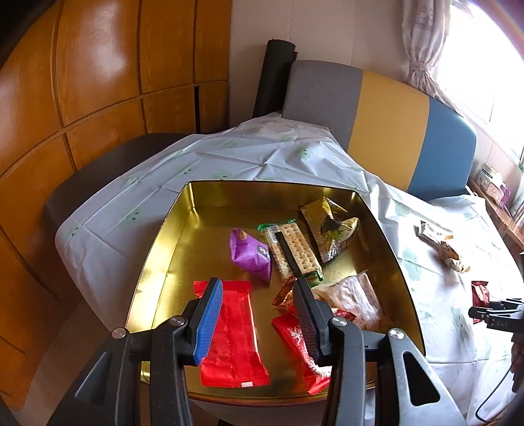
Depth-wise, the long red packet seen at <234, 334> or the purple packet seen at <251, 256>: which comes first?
long red packet
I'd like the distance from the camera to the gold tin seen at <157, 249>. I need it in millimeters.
210
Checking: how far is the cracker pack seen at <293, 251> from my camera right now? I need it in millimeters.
242
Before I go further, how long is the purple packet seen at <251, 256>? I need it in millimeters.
55
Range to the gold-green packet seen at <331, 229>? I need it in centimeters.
24.4
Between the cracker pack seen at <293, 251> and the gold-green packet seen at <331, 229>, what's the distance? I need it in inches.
2.2
